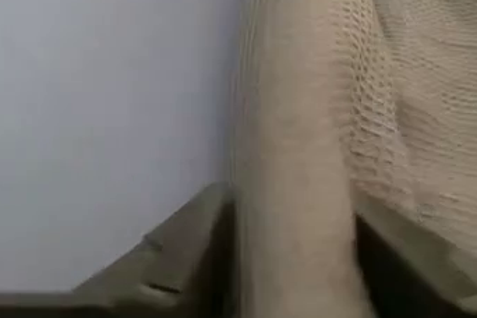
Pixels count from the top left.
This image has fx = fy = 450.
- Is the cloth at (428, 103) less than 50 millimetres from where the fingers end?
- No
